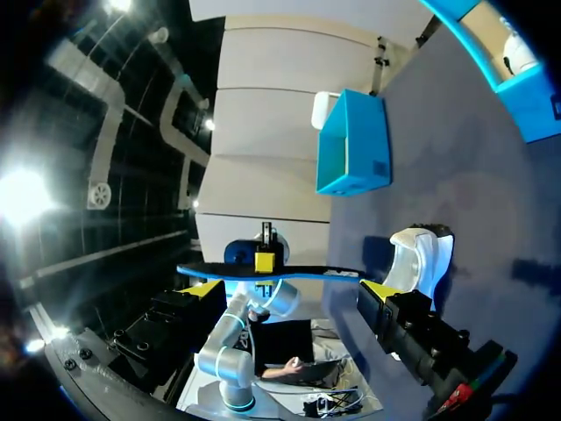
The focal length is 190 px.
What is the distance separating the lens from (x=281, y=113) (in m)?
1.81

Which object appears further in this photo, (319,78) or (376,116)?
(319,78)

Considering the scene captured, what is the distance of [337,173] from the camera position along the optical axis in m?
0.83

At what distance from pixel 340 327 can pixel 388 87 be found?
3.188ft

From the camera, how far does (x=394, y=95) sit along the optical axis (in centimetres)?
41.0

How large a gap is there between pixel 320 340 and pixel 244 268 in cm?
112.4

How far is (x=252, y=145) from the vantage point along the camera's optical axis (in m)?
1.92

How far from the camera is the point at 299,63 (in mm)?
1515

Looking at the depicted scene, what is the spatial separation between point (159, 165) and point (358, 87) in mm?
5014

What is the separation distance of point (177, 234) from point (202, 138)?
3365 millimetres

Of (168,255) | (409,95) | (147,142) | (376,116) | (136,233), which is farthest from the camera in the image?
(168,255)

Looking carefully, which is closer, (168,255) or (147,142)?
(147,142)

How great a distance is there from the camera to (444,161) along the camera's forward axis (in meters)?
0.26

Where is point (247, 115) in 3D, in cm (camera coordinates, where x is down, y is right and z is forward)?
(-111.0, -49.8, 178.8)

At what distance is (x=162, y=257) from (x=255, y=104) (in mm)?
5423

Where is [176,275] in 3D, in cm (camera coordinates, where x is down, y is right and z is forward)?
(218.7, -422.3, 551.5)

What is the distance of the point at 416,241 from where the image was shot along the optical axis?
251 mm

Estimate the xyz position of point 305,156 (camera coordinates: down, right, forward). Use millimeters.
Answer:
(-668, 145, 2010)

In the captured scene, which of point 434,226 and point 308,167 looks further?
point 308,167

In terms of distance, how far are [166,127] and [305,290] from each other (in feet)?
16.62

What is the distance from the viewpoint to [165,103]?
126.84 inches

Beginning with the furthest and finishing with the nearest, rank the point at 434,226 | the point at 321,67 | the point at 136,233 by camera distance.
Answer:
the point at 136,233 > the point at 321,67 > the point at 434,226

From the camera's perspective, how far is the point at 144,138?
3069 mm
